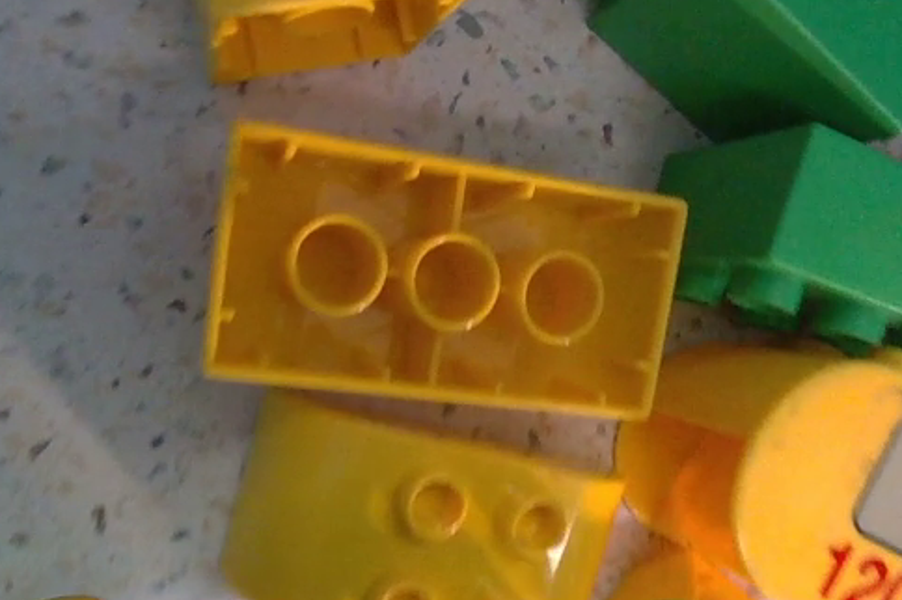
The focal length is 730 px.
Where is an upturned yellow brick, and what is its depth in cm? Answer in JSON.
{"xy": [444, 284], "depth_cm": 10.1}
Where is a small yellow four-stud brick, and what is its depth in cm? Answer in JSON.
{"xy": [416, 552], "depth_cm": 10.4}
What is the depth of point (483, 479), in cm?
10.5
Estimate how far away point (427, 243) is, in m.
0.10
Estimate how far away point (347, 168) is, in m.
0.09
